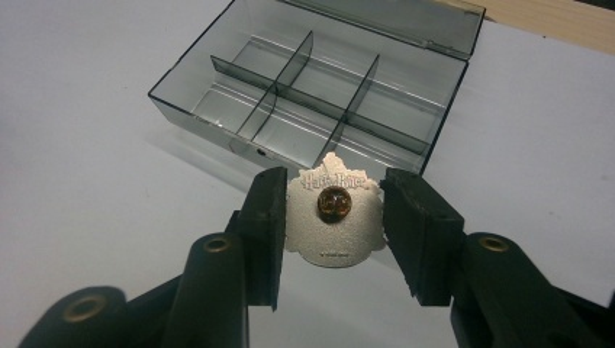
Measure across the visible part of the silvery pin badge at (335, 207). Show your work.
Physical size ≈ 3.4 cm
Edges: (335, 157), (335, 267)
Size in the image = 267 − 157 = 110 px
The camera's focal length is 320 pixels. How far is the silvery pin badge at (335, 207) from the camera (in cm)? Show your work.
Distance = focal length × physical size / size in the image = 320 × 3.4 / 110 = 9.9 cm
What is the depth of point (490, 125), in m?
0.24
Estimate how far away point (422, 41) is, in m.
0.22
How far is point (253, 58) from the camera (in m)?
0.28
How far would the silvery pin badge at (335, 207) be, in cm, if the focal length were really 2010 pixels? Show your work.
Distance = focal length × physical size / size in the image = 2010 × 3.4 / 110 = 62.1 cm
